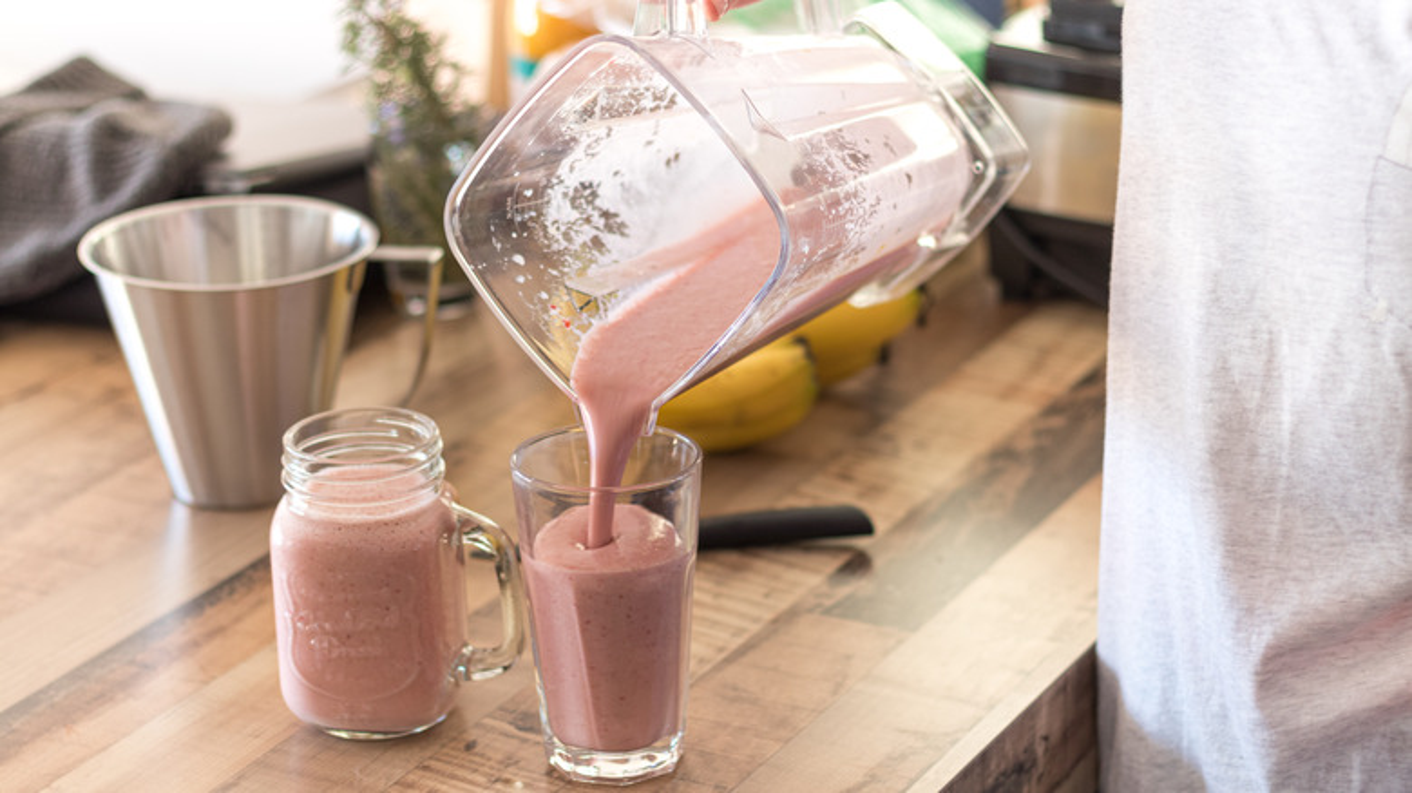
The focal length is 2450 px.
From the image, the width of the glass filled with smoothie seen at column 609, row 600 is estimated at 2.6 in.
From the image, the width of the dark knife handle seen at column 782, row 525 is estimated at 0.7 in.
Relative to the camera, the dark knife handle seen at column 782, row 525 sits at a depth of 48.6 in.
